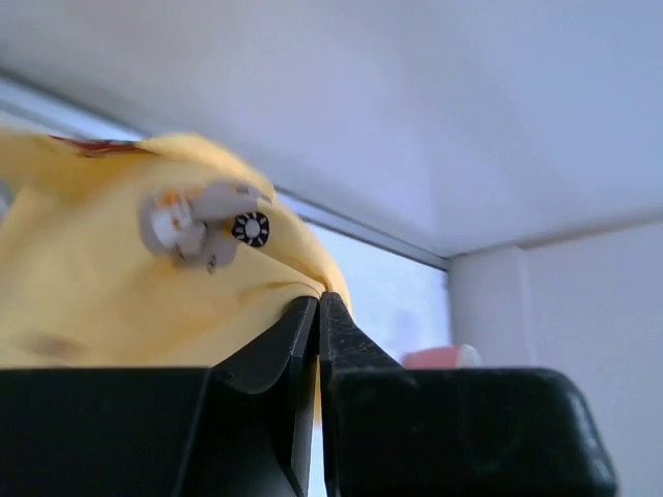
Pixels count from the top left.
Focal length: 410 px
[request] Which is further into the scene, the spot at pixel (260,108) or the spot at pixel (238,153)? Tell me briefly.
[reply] Farther: the spot at pixel (238,153)
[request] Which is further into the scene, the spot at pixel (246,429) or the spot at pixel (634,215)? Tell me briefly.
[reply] Farther: the spot at pixel (634,215)
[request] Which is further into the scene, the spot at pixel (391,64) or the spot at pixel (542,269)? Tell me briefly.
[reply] Farther: the spot at pixel (542,269)
